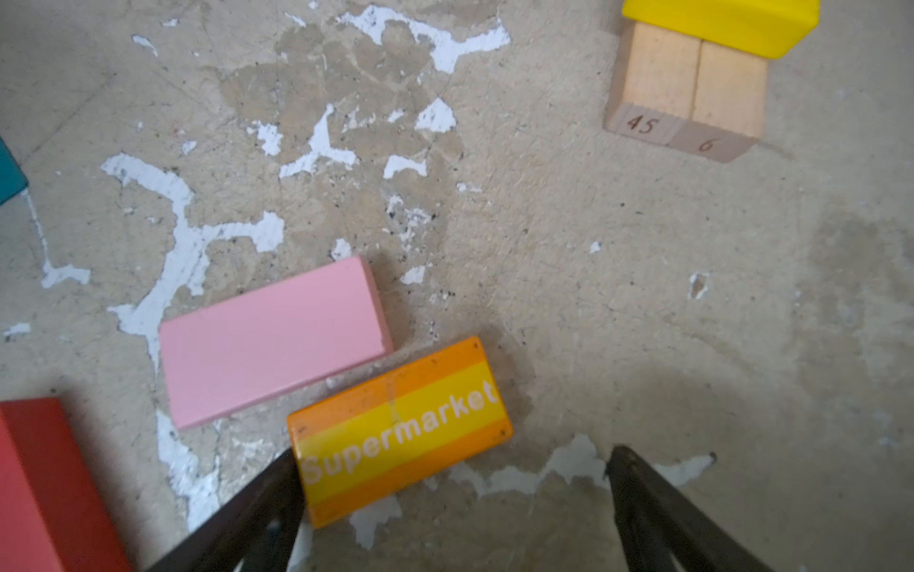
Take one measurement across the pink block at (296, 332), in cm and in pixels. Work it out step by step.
Physical size ≈ 6.1 cm
Edge pixels: (165, 378), (379, 303)
Apparent size = √((379 - 165)² + (378 - 303)²) = 227 px
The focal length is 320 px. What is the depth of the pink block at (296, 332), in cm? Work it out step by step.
Distance from the camera = focal length · physical size / apparent size = 320 · 6.1 / 227 = 8.6 cm
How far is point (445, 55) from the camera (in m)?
0.13
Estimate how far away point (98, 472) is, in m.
0.10
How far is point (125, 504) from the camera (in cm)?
9.6
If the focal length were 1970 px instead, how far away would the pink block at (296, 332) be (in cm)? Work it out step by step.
Distance from the camera = focal length · physical size / apparent size = 1970 · 6.1 / 227 = 52.9 cm
